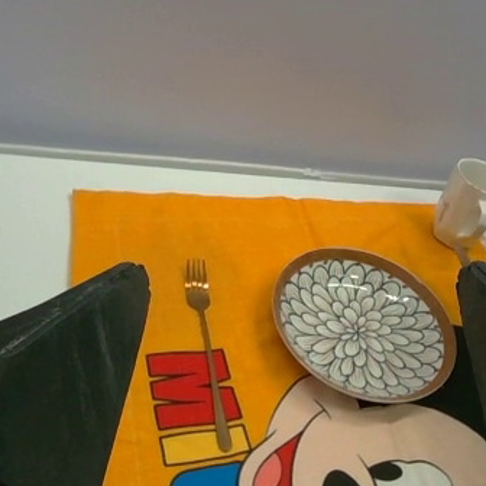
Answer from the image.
What is the distance that the fingertips are from the cloth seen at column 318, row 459?
It's 399 mm.
